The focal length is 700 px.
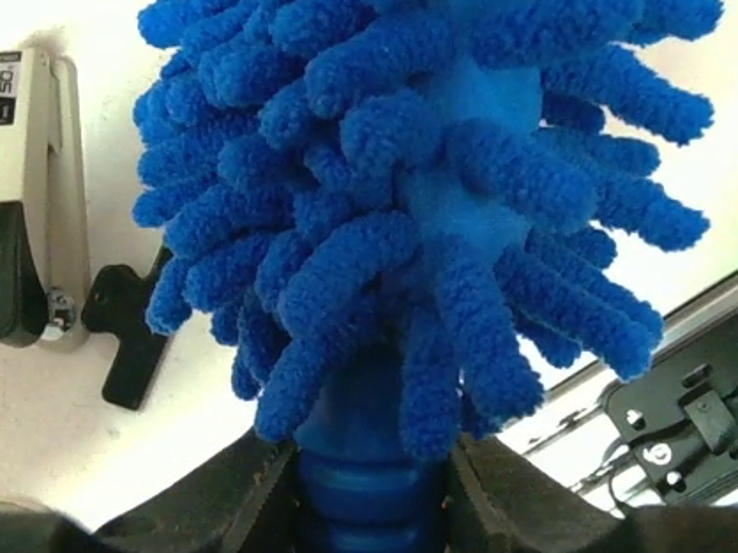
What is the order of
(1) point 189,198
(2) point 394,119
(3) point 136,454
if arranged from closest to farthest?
(2) point 394,119
(1) point 189,198
(3) point 136,454

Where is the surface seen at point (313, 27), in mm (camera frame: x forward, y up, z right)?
(89, 31, -7)

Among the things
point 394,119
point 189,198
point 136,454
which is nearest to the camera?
point 394,119

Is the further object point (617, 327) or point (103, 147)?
point (103, 147)

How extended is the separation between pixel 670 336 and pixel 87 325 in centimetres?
29.1

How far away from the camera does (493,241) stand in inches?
3.78

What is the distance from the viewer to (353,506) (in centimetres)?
10.0

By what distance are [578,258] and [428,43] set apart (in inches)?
1.57

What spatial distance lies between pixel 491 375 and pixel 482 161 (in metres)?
0.027

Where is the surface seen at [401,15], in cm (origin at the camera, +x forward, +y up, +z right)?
(8.9, 3.3, 0.4)

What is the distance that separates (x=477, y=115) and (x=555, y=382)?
0.270m

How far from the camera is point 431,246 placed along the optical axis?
0.305 feet

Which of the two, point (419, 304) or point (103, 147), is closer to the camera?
point (419, 304)

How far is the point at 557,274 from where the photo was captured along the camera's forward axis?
98 millimetres

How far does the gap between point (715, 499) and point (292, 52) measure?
0.318 m

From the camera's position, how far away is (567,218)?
8.3 cm

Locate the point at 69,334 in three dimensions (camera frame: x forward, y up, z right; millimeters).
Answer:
(366, -31, -158)

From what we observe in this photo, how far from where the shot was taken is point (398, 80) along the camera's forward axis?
8.8cm

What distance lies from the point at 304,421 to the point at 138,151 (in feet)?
1.000

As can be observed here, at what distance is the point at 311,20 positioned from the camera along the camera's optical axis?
89mm

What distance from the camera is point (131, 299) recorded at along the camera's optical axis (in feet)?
1.168

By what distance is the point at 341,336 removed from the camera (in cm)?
9.4

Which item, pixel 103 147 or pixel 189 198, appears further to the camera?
pixel 103 147
